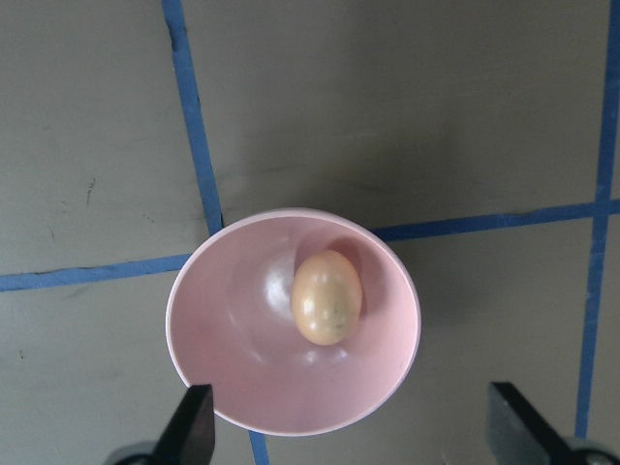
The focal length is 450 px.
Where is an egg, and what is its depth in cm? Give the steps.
Pixel: (325, 293)
Edges: (326, 250), (326, 344)
Size in pixels = 344 - 250 = 94 px
Real size ≈ 5.5 cm
Depth = focal length × real size / size in pixels = 450 × 5.5 / 94 = 26.3 cm
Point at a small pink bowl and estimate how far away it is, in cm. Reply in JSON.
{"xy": [281, 385], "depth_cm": 27.5}
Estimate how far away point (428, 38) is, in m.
0.25
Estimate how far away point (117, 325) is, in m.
0.29
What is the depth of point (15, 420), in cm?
31.5
